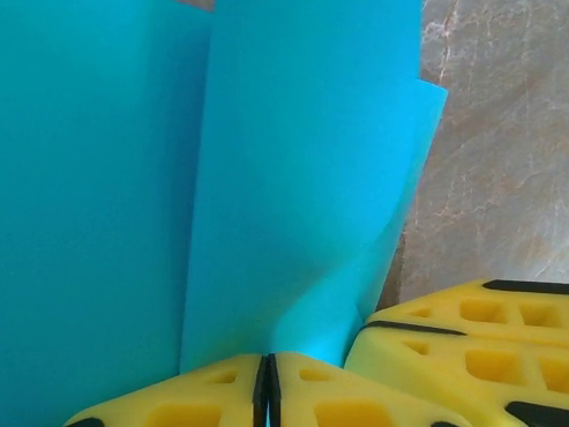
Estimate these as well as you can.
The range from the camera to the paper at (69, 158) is 5.5cm.
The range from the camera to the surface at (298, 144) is 7.4cm.
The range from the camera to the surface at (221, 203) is 7.0cm.
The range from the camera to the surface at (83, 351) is 6.4cm.
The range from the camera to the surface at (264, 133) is 6.9cm.
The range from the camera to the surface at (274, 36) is 6.6cm.
